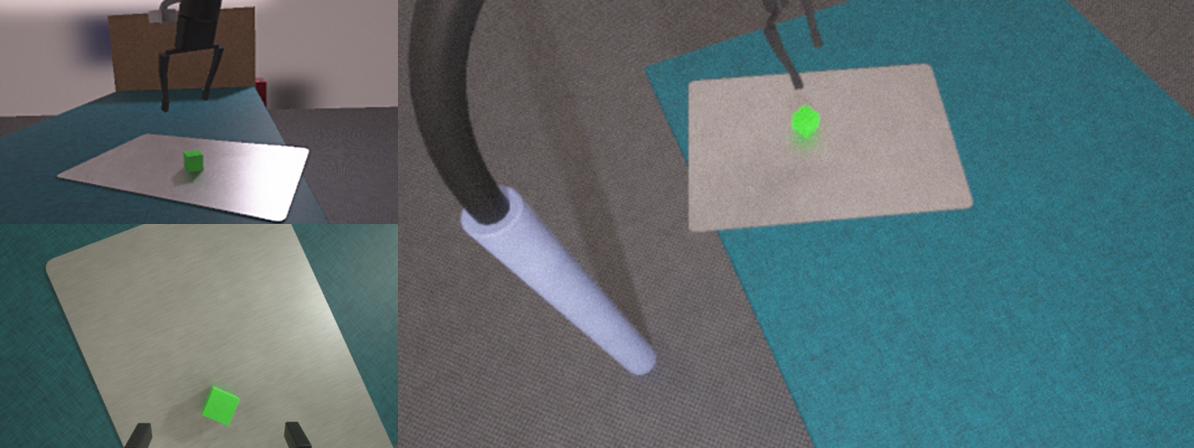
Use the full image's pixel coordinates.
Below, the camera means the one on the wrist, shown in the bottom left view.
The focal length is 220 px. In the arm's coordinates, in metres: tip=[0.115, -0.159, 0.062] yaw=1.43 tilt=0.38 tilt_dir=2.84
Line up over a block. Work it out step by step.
Block: at (220, 406)
Spot straight below the gripper: (212, 405)
Offset right in the picture ≈ 0.009 m
Offset up in the picture ≈ -0.001 m
Picture right, in the arm's axes = (cos(yaw), sin(yaw)) = (cos(1.43), sin(1.43)) = (0.140, 0.990)
Picture up, in the arm's axes = (-sin(yaw), cos(yaw)) = (-0.990, 0.140)
Move = offset right × picture right + offset up × picture up = 0.009 × (0.140, 0.990) + (-0.001) × (-0.990, 0.140) = (0.002, 0.009) m
Target = tip + move = (0.115, -0.159) + (0.002, 0.009) = (0.117, -0.150) m
Distance to move = √(0.002² + 0.009²) = 0.009 m
Lined up before moving (within 0.02 m)? 0.009 < 0.02, so yes
